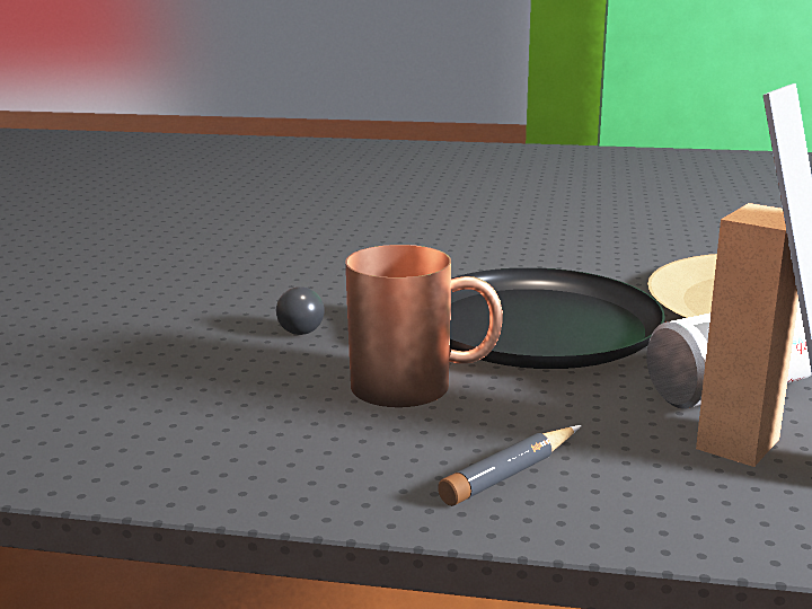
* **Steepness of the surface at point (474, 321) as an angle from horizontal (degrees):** 0
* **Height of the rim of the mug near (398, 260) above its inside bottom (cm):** 10.0
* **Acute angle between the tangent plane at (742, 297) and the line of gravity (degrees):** 0
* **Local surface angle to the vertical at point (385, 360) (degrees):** 1
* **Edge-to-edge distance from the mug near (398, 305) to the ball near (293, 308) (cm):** 8.1
